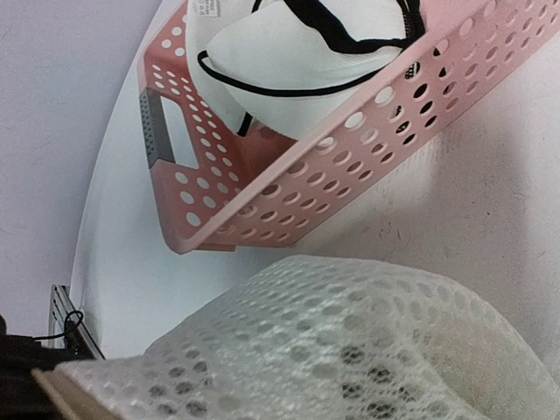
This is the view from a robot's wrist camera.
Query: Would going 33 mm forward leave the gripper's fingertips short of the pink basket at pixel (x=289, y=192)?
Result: Yes.
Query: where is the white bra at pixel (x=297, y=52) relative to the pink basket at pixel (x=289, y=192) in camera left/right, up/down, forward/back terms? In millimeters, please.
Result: right 9, up 93 and forward 44
